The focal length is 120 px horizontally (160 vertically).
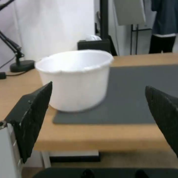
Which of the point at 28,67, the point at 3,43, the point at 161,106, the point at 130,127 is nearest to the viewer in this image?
the point at 161,106

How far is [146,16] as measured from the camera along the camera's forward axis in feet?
8.44

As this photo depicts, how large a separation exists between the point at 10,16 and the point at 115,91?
0.81 meters

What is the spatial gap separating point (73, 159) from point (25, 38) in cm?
88.9

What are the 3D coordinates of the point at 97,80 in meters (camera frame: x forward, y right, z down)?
(0.312, 0.023, -0.018)

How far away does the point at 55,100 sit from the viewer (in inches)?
12.70

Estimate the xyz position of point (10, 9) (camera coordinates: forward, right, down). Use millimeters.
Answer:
(784, -516, -394)

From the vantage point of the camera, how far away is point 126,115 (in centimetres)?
30.4

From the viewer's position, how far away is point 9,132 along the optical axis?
7.2 centimetres

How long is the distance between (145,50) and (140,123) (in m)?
2.95

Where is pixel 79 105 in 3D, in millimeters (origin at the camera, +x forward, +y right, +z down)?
(317, -26, 32)

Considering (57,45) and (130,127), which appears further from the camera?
(57,45)

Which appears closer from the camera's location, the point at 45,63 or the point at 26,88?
the point at 45,63

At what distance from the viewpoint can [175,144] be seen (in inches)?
3.42

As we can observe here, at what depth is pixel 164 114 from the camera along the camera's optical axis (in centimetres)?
9.7

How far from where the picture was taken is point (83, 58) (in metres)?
0.46

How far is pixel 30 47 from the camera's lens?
2.896 ft

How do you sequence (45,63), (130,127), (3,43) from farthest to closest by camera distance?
(3,43)
(45,63)
(130,127)

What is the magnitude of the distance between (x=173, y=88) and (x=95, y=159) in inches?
36.20

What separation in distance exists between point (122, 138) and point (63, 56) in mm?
320

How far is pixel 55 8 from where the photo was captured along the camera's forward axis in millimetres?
804

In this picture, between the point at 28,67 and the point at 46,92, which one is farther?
the point at 28,67

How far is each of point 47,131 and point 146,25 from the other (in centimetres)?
293.1
